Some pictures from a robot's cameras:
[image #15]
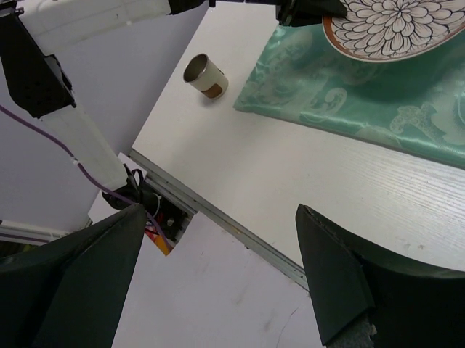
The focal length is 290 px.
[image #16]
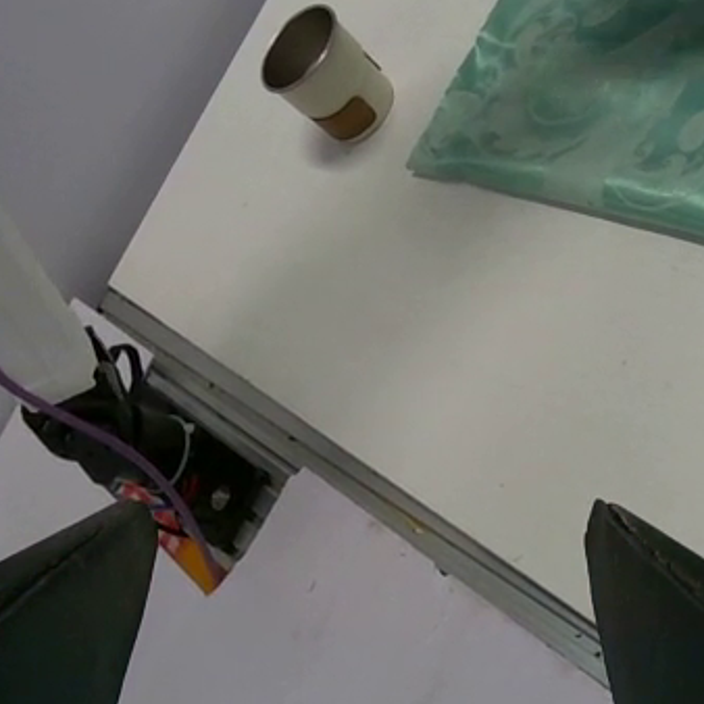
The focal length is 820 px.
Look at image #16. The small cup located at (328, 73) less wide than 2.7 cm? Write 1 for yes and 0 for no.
0
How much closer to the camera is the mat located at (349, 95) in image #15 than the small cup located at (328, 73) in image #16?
14.8 cm.
